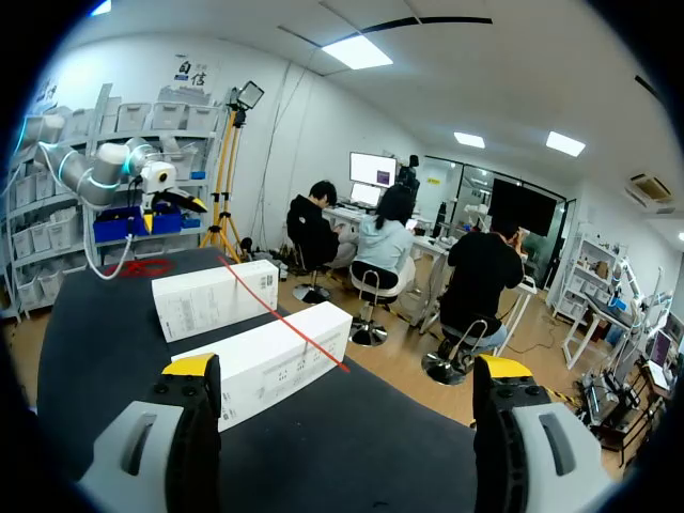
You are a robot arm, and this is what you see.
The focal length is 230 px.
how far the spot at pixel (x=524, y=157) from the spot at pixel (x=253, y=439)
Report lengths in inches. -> 203.4
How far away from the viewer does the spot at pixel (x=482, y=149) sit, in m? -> 3.816
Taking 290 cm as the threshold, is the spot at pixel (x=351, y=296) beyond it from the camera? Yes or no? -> No.
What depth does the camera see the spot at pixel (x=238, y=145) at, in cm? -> 201.1
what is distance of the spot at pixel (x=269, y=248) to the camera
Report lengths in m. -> 2.887
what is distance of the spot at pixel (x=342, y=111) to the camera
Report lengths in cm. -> 293.0
